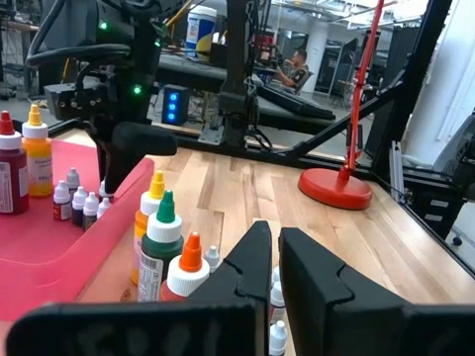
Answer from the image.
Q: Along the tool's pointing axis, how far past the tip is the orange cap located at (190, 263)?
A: 8.4 cm
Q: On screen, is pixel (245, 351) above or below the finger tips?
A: Below
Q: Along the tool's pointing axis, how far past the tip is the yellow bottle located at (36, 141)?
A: 30.4 cm
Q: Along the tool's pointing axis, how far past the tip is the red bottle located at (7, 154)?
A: 25.8 cm
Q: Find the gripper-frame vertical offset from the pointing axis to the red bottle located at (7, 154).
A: 4.1 cm down
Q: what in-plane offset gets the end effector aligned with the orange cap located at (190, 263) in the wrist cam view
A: 4.9 cm left, 6.8 cm down
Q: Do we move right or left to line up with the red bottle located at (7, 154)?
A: Left
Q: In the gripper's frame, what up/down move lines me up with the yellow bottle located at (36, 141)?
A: 3.7 cm down
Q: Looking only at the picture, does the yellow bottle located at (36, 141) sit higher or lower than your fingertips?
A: Higher
